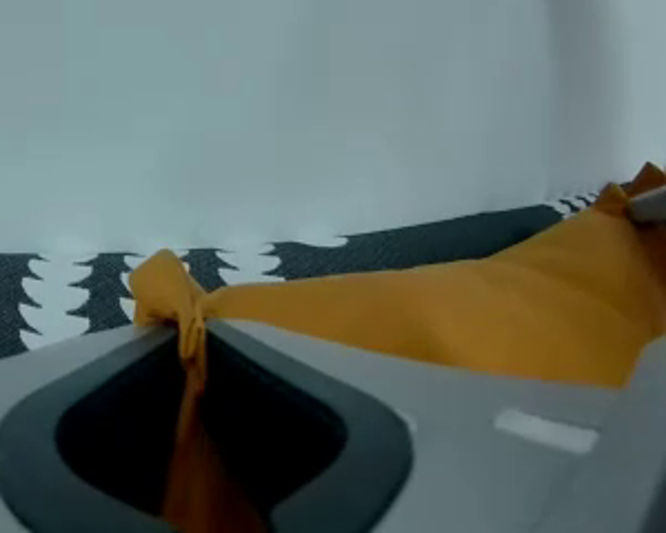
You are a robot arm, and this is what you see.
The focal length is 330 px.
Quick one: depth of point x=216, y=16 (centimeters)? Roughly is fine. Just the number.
15

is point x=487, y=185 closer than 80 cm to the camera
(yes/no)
Yes.

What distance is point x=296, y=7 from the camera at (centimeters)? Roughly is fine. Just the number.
17

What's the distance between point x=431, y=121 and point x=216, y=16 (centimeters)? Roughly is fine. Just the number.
19

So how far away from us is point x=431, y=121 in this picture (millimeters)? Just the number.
273

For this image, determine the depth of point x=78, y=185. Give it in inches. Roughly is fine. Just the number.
6

